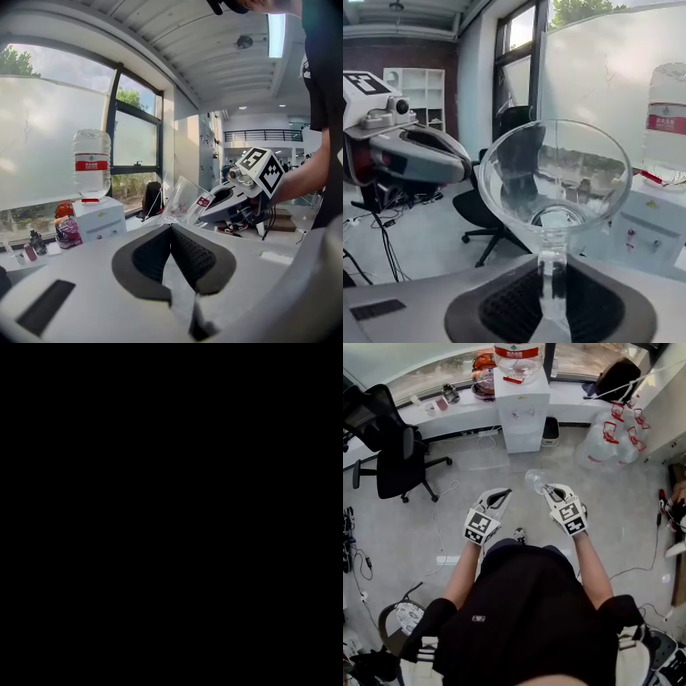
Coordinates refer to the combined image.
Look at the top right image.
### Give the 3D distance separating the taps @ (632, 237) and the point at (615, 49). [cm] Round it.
roughly 135cm

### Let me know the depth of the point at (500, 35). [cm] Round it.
roughly 228cm

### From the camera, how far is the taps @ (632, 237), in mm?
roughly 547mm

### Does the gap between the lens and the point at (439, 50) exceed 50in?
yes

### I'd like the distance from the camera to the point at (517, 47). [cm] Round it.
roughly 194cm

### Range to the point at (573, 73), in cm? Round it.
roughly 137cm

